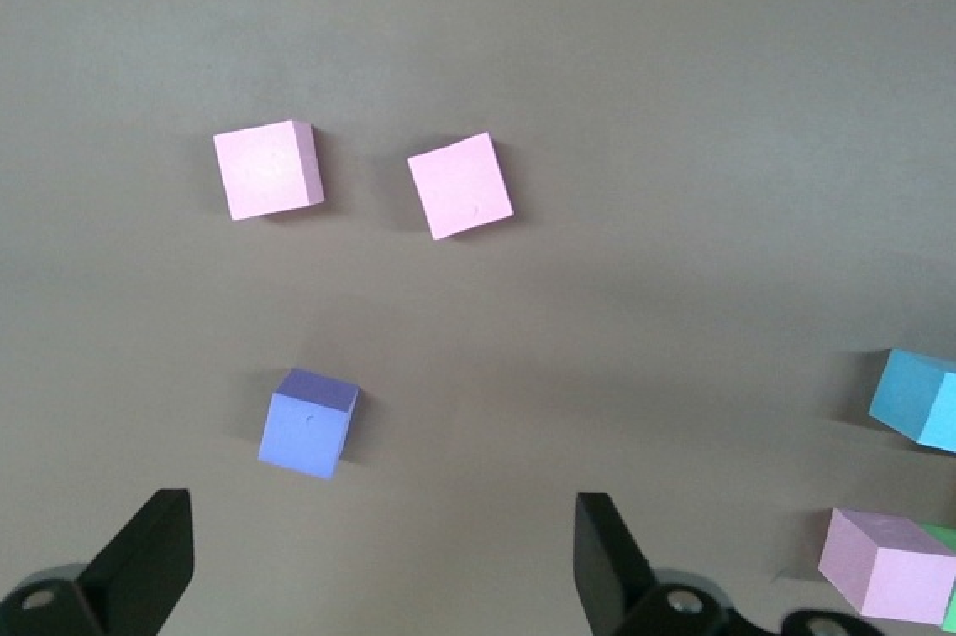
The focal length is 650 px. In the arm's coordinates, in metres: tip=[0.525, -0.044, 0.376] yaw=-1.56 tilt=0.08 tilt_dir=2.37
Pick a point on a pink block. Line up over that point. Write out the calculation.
Pink block: pixel (457, 177)
Spot straight below the gripper: (436, 293)
Gap right in the picture ≈ 0.019 m
Gap up in the picture ≈ 0.095 m
Picture right, in the arm's axes = (cos(yaw), sin(yaw)) = (cos(-1.56), sin(-1.56)) = (0.011, -1.000)
Picture up, in the arm's axes = (-sin(yaw), cos(yaw)) = (1.000, 0.011)
Move = gap right × picture right + gap up × picture up = 0.019 × (0.011, -1.000) + 0.095 × (1.000, 0.011) = (0.095, -0.018) m
New position = tip + move = (0.525, -0.044) + (0.095, -0.018) = (0.620, -0.062) m
Length of the move = √(0.095² + (-0.018)²) = 0.097 m
Lined up already (within 0.02 m)? 0.097 ≥ 0.02, so no
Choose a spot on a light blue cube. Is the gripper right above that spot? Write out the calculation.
Light blue cube: pixel (311, 406)
Spot straight below the gripper: (436, 293)
Gap right in the picture ≈ -0.097 m
Gap up in the picture ≈ -0.079 m
Picture right, in the arm's axes = (cos(yaw), sin(yaw)) = (cos(-1.56), sin(-1.56)) = (0.011, -1.000)
Picture up, in the arm's axes = (-sin(yaw), cos(yaw)) = (1.000, 0.011)
Move = gap right × picture right + gap up × picture up = -0.097 × (0.011, -1.000) + (-0.079) × (1.000, 0.011) = (-0.080, 0.096) m
New position = tip + move = (0.525, -0.044) + (-0.080, 0.096) = (0.445, 0.052) m
Length of the move = √((-0.080)² + 0.096²) = 0.125 m
Lined up (within 0.02 m)? 0.125 ≥ 0.02, so no
